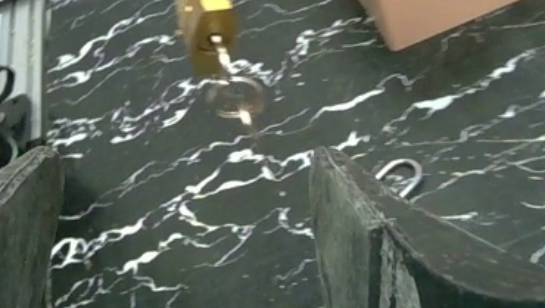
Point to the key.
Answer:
(234,93)

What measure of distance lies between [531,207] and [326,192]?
346 millimetres

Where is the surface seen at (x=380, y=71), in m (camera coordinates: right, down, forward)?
(0.090, -0.070, 0.544)

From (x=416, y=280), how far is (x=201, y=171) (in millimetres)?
473

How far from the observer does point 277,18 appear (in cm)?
62.6

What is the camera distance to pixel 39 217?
127mm

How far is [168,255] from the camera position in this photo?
50.6cm

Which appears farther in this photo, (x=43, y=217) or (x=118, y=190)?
(x=118, y=190)

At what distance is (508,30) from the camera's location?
526mm

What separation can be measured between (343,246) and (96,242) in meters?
0.458

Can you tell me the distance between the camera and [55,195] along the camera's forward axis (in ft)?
0.459

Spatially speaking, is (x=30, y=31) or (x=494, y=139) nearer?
(x=494, y=139)

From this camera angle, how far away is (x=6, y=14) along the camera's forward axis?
808mm

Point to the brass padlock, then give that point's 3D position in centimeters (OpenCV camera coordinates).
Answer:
(201, 5), at (-1.9, -3.8, 16.0)

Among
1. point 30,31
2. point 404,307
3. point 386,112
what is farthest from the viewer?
point 30,31

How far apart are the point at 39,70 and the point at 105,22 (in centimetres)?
9.4

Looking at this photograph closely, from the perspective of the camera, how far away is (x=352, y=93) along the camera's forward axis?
541 millimetres

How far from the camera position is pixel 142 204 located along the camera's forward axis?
1.786ft

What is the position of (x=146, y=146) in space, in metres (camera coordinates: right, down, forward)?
(-0.116, -0.007, 0.581)
